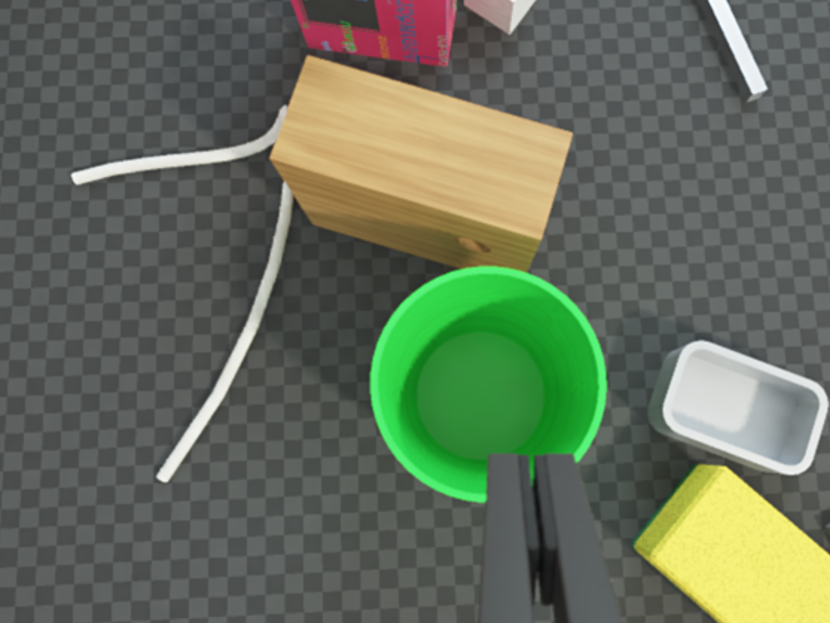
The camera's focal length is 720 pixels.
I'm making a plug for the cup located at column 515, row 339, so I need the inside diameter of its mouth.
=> 4 inches
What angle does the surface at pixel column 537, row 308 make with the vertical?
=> 5°
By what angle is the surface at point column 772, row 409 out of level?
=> 0°
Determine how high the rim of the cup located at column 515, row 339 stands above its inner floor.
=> 4 inches
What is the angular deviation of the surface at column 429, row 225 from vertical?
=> 0°
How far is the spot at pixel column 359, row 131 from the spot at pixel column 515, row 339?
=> 5 inches
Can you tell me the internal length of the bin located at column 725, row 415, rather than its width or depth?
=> 3 inches
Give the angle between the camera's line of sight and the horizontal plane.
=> 80°
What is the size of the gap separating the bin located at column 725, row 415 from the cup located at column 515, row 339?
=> 2 inches
